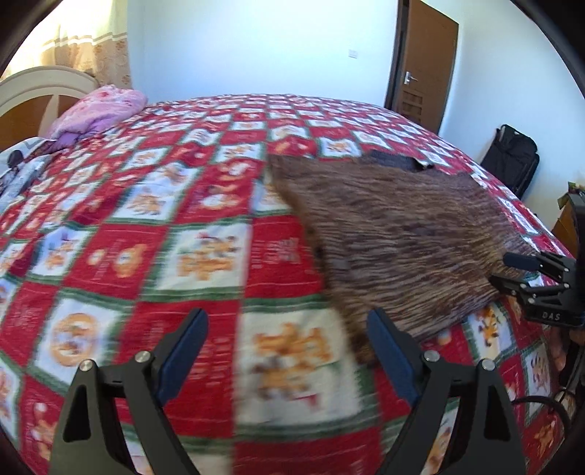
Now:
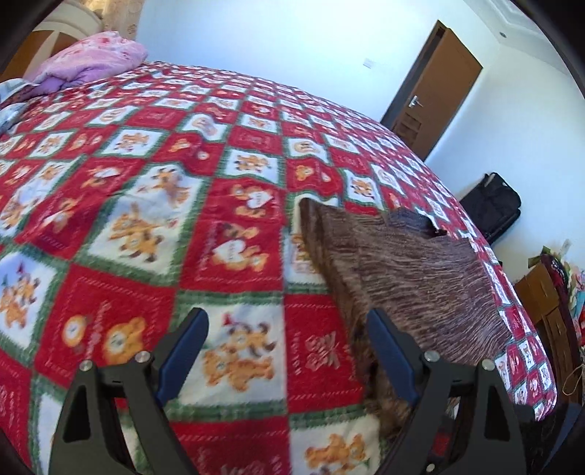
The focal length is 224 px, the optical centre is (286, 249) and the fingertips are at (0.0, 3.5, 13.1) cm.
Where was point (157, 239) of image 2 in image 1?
[161, 202]
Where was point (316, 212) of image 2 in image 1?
[277, 161]
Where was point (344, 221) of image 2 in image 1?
[303, 161]
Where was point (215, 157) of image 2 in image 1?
[209, 154]
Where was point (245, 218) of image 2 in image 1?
[226, 180]
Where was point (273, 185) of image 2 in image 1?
[253, 159]
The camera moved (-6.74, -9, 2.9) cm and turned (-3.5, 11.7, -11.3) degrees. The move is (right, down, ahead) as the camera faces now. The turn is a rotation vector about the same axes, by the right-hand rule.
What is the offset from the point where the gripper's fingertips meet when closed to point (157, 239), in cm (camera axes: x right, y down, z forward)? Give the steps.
Match in image 1: (161, 202)
Lens distortion: too large to triangulate
Depth ≈ 15.9 cm
Right of the camera ≈ -10.3 cm
Down from the camera ≈ -0.8 cm
From the fingertips = (right, down, depth) − fingertips = (-10.3, -0.8, 15.9) − (0.0, 3.5, 13.1) = (-10.3, -4.3, 2.8) cm
Would the fingertips close on that exact spot? no
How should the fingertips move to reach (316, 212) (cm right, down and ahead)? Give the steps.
Match in image 1: (277, 161)
Lens distortion: too large to triangulate
Depth ≈ 22.3 cm
Right of the camera = (x − centre x) × depth ÷ focal length = (316 − 286) × 22.3 ÷ 224 = 3.0 cm
Down from the camera = (y − centre y) × depth ÷ focal length = (212 − 249) × 22.3 ÷ 224 = -3.7 cm
From the fingertips = (right, down, depth) − fingertips = (3.0, -3.7, 22.3) − (0.0, 3.5, 13.1) = (3.0, -7.2, 9.2) cm
Would the fingertips close on that exact spot? no
